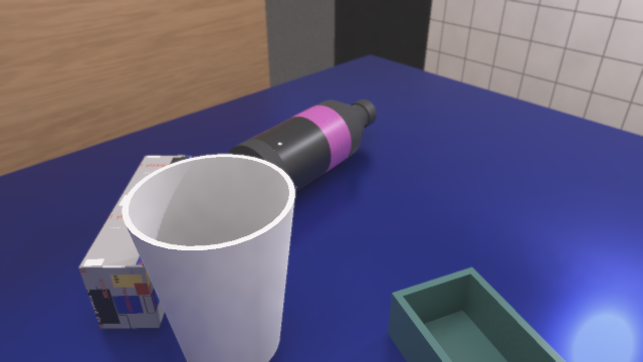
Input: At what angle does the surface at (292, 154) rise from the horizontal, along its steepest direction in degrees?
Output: 50°
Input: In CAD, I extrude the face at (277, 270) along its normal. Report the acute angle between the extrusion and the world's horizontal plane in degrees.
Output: 7°
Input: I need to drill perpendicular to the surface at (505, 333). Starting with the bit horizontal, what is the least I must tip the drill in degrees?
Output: 0°
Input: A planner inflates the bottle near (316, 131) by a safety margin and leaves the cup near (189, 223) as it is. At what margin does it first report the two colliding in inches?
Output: 3.6 in
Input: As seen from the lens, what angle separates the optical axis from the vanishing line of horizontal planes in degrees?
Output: 32°
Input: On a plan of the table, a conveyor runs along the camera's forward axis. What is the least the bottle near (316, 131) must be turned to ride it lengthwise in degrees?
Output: 38°
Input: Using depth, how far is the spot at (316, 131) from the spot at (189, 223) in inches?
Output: 7.1 in
